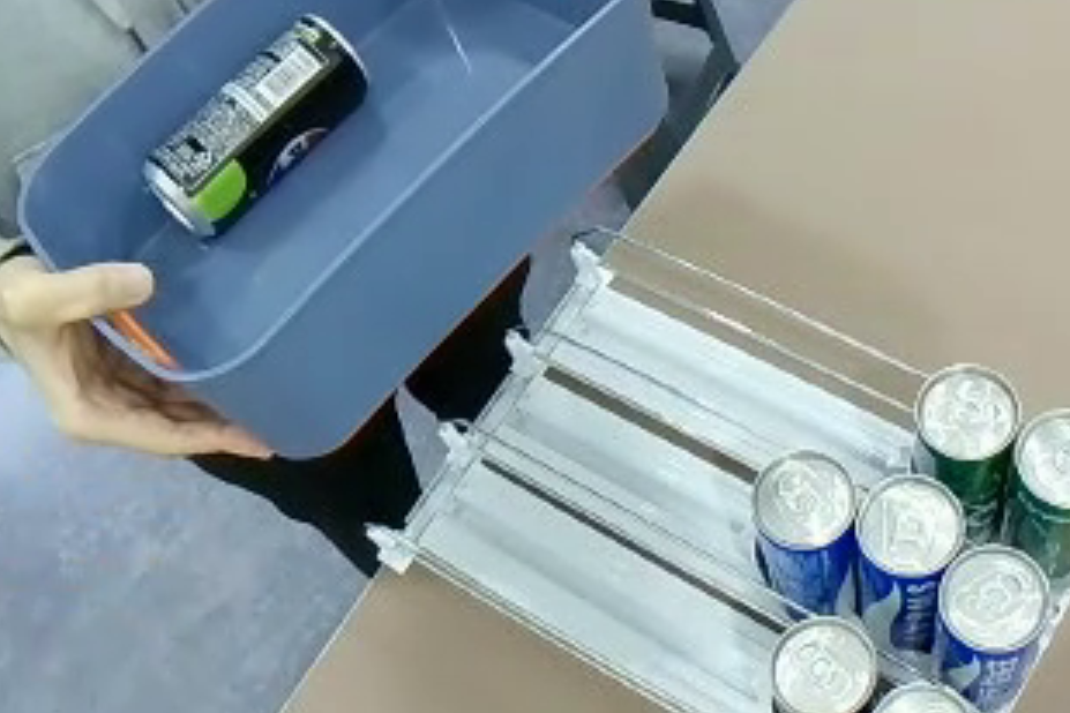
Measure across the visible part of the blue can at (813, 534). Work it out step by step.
Physical size ≈ 4.6 cm
Endpoints: (756, 534), (853, 534)
Size in pixels = 853 − 756 = 97 px
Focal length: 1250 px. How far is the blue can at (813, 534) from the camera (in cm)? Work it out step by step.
Depth = focal length × physical size / size in pixels = 1250 × 4.6 / 97 = 59.3 cm
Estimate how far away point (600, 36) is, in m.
0.503
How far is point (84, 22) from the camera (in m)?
0.566
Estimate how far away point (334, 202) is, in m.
0.590
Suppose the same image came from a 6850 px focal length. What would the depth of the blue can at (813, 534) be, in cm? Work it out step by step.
Depth = focal length × physical size / size in pixels = 6850 × 4.6 / 97 = 324.8 cm
